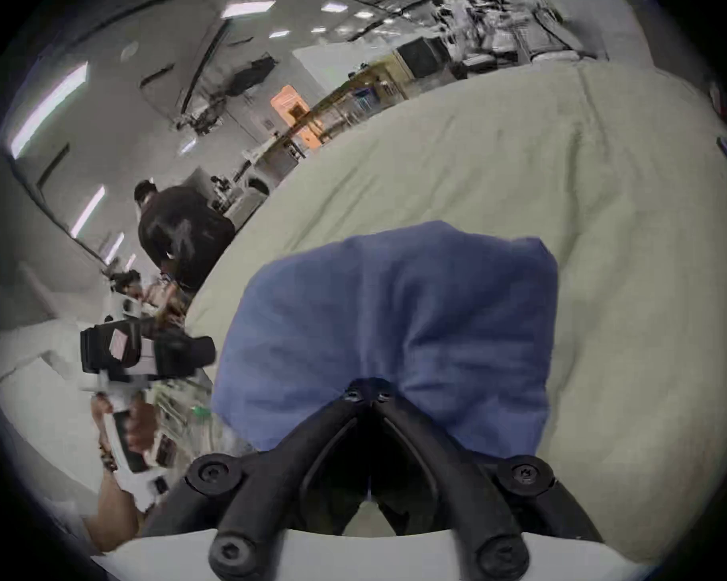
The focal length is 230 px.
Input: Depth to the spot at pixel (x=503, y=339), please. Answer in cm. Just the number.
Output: 8.7
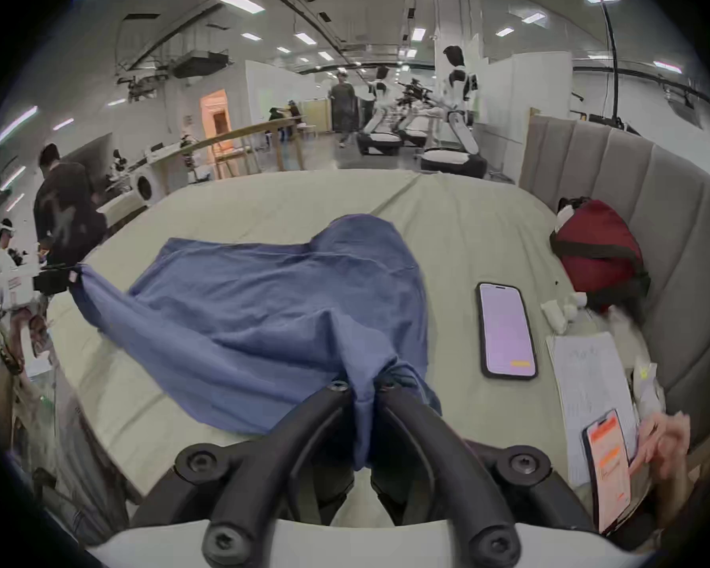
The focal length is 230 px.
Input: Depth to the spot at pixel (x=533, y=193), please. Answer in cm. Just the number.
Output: 64.0
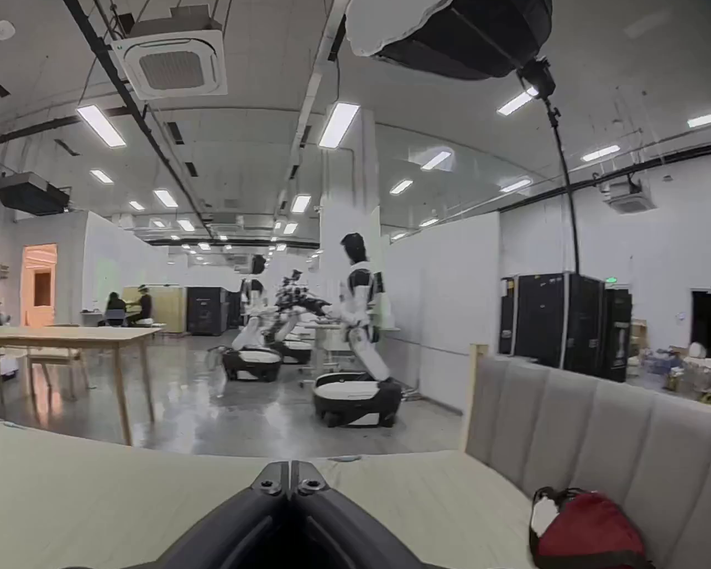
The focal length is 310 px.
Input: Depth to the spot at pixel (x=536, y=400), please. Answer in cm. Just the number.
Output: 71.1
